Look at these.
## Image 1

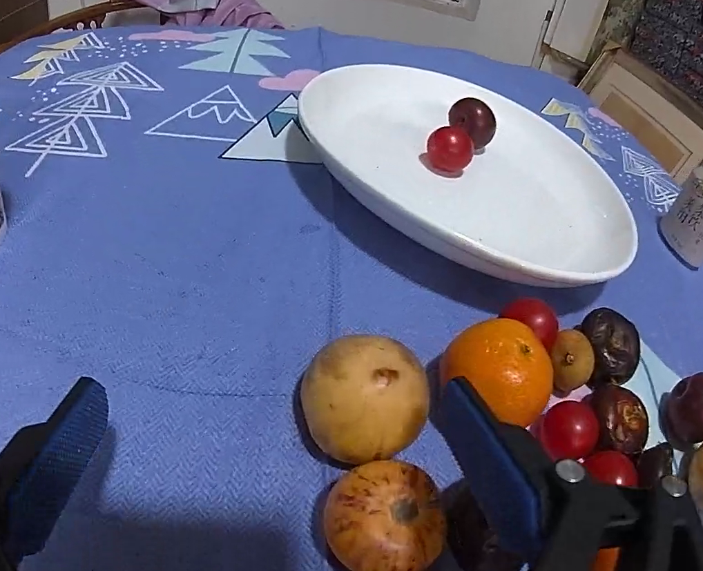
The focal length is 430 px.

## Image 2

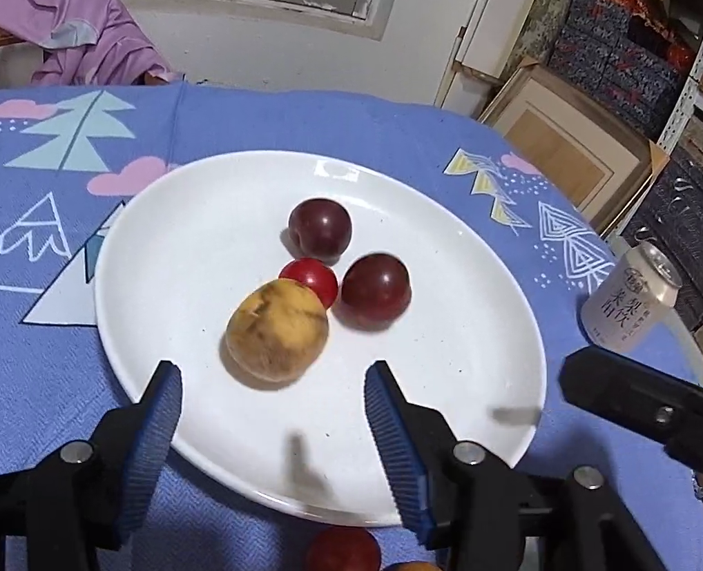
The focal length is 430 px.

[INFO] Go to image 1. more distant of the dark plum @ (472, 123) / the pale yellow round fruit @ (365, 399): the dark plum
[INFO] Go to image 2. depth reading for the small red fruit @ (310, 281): 8.5 inches
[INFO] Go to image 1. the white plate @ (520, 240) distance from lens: 10.0 inches
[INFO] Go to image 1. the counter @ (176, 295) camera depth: 6.9 inches
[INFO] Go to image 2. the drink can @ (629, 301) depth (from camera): 11.5 inches
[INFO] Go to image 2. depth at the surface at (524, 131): 50.6 inches
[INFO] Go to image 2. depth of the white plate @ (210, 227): 9.9 inches
